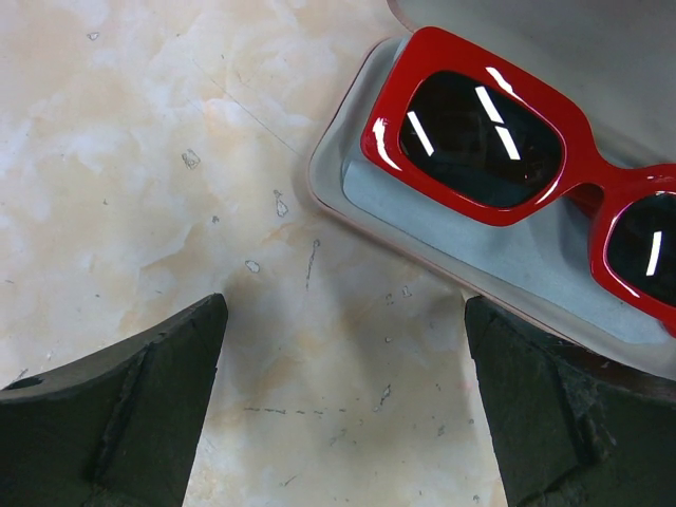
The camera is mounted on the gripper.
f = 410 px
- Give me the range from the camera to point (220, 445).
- 152 mm
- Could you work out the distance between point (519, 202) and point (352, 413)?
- 95 mm
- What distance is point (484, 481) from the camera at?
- 153 mm
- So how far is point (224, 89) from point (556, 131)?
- 118 mm
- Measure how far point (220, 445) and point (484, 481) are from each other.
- 99 mm
